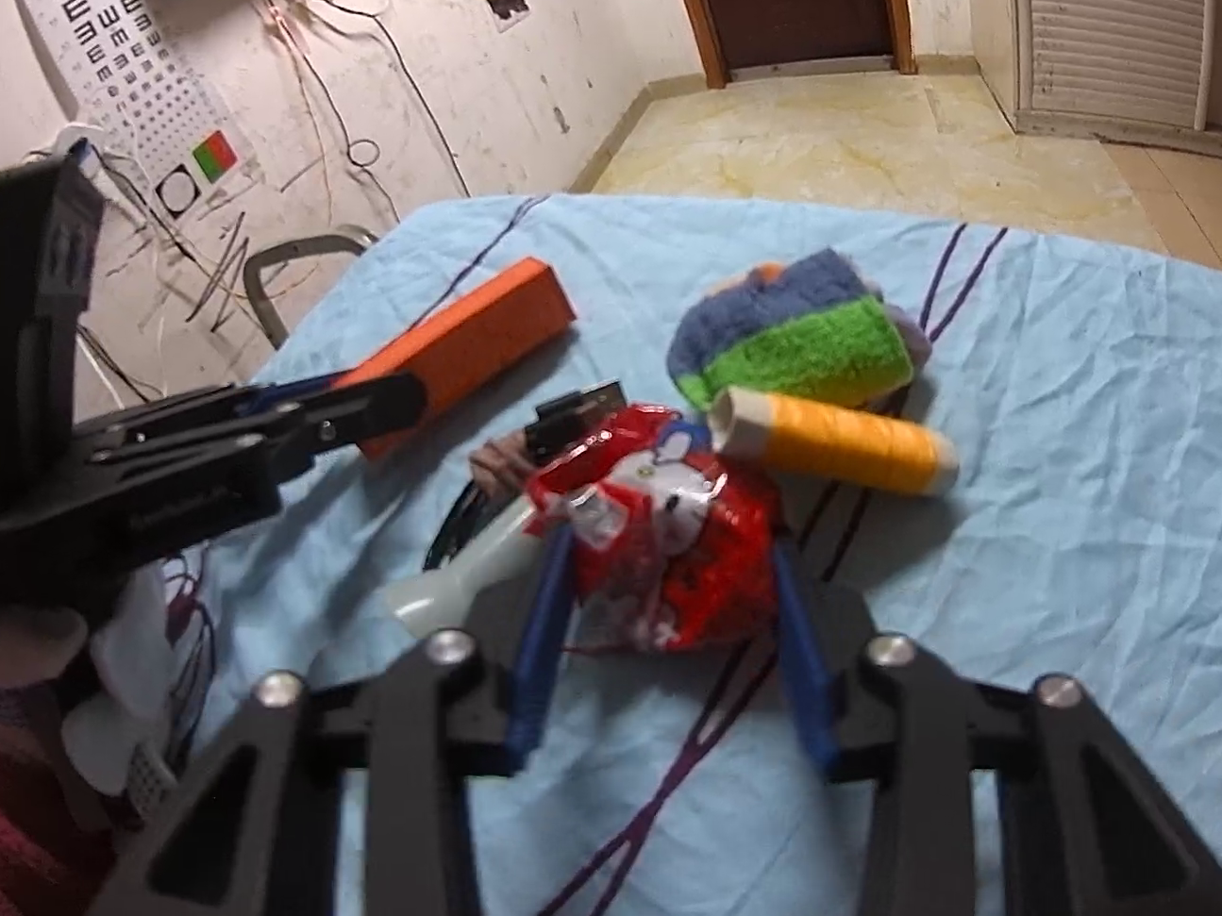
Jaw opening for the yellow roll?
1.5 cm
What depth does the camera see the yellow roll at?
11.3 cm
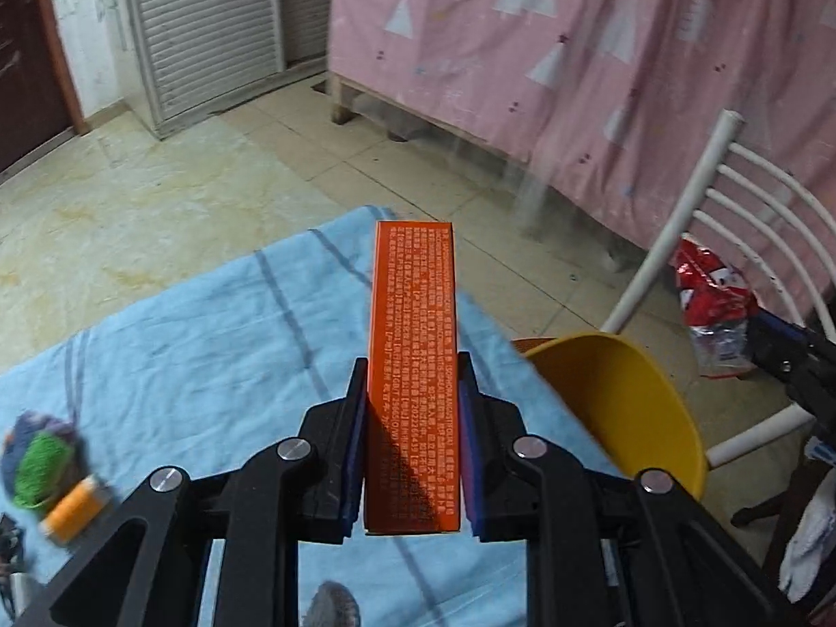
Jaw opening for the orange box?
2.2 cm
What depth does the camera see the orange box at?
9.1 cm
